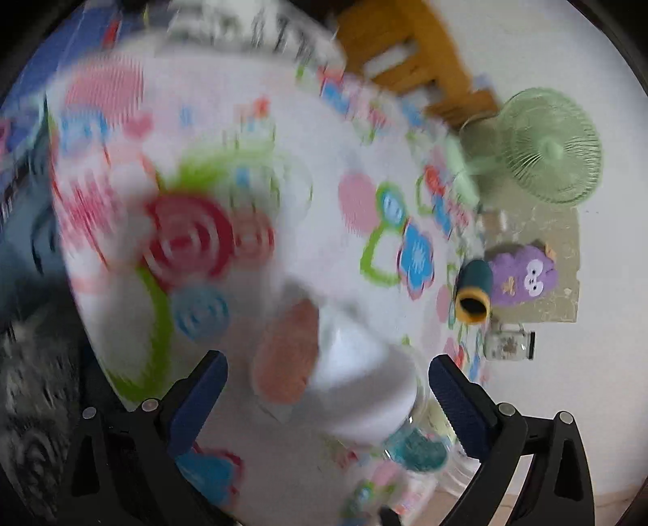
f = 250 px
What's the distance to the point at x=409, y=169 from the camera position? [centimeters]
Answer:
About 27.4 centimeters from the camera.
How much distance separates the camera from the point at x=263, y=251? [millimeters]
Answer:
About 140 millimeters.
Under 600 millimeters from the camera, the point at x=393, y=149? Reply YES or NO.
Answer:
YES
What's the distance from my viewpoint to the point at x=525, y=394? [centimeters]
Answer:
Looks like 59.6 centimeters.
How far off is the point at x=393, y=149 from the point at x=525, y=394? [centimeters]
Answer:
Estimated: 89.2 centimeters.
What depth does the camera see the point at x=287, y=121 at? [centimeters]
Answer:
I'd say 15.2 centimeters.
